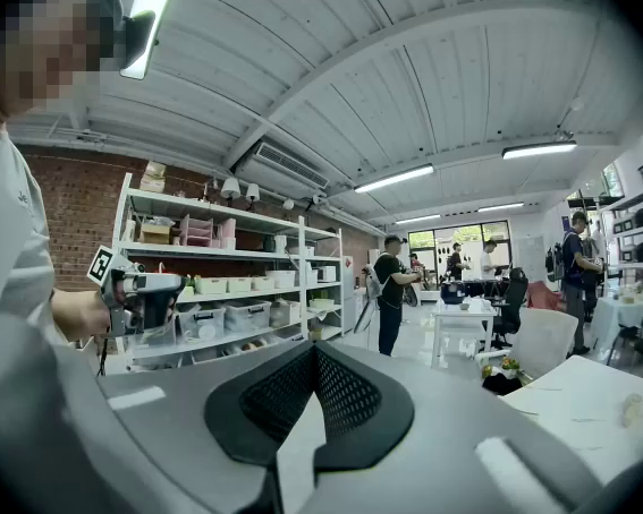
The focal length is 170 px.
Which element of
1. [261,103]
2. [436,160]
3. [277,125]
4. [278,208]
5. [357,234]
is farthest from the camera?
[357,234]

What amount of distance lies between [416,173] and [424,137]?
518 millimetres

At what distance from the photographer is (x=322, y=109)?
1.510m

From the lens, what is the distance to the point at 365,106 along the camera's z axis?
146.8 cm

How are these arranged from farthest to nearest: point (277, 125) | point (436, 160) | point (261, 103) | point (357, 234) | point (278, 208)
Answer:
point (357, 234), point (278, 208), point (436, 160), point (277, 125), point (261, 103)

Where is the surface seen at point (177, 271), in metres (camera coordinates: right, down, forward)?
(-1.681, 0.165, 1.628)

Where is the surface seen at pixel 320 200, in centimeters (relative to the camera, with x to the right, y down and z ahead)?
(-1.8, -106.1, 313.0)

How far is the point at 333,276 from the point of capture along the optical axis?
297.4 centimetres

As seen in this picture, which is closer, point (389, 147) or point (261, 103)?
point (261, 103)

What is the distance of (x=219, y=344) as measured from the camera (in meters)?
1.350

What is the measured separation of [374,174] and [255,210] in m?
2.130

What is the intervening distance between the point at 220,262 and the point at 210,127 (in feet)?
5.613

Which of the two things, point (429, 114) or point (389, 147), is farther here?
point (389, 147)

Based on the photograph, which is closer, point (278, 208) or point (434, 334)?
point (434, 334)

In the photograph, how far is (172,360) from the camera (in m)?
1.152

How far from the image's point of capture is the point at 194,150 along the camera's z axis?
1.814 m

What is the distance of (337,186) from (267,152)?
1754mm

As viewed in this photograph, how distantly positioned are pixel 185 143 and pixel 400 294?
3.375m

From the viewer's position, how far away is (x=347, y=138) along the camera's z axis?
78.39 inches

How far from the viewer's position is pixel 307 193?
290.6cm

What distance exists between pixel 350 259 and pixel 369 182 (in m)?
1.574

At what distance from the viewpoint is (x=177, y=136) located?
1.482 metres

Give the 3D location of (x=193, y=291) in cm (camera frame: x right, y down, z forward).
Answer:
(-118.8, 32.2, 133.9)
